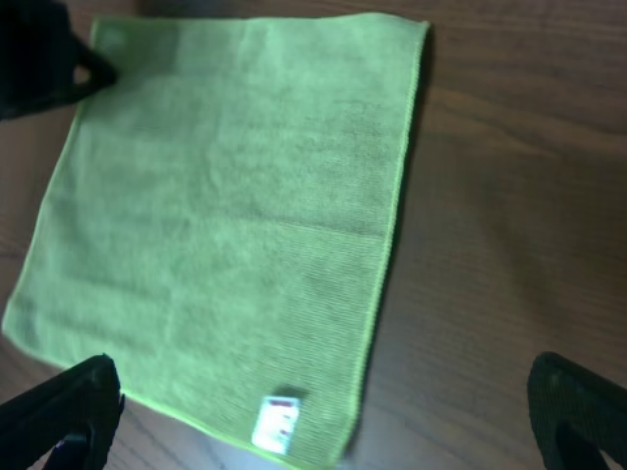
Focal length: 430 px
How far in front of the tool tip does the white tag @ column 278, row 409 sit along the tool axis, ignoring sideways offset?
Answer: About 0.121 m.
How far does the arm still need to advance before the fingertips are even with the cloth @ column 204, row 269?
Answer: About 0.193 m.
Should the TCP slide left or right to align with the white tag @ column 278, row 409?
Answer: Left.
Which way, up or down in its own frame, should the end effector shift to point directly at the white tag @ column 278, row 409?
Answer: Down.
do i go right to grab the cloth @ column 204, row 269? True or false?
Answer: False.
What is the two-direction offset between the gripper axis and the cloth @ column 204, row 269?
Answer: Left by 0.082 m, down by 0.079 m.
